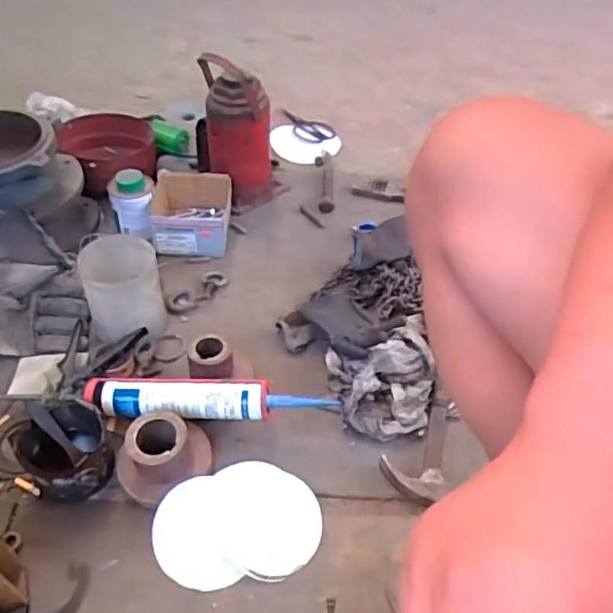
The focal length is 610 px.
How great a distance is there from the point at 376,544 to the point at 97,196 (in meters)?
0.927

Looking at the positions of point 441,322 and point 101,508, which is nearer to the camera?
point 441,322

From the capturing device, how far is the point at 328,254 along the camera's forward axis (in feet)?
3.951

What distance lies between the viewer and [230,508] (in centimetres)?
75.8

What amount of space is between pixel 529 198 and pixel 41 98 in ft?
4.311

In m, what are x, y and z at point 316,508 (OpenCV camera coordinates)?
(0.013, 0.257, 0.772)

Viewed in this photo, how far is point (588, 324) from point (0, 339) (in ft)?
2.891

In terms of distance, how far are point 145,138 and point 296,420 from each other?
870 mm

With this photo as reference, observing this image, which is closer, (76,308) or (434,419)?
(434,419)

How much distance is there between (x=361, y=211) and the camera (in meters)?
1.301

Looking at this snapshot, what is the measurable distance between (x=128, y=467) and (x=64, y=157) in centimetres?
67.0

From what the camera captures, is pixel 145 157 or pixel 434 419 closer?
pixel 434 419

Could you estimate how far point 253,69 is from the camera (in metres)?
2.045

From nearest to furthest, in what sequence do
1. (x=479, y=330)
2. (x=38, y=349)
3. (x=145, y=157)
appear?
(x=479, y=330) < (x=38, y=349) < (x=145, y=157)

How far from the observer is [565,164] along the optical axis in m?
0.401

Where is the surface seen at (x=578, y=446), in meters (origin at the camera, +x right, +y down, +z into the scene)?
(0.113, 0.058, 0.254)

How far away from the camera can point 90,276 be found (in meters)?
0.931

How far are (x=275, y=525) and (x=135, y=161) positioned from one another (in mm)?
804

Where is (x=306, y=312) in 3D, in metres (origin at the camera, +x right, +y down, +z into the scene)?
(0.000, 0.010, 1.005)

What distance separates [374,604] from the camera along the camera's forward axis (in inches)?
27.05

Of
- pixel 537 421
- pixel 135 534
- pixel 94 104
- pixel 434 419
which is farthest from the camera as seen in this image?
pixel 94 104

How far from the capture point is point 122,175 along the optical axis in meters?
1.139

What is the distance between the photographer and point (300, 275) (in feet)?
3.753
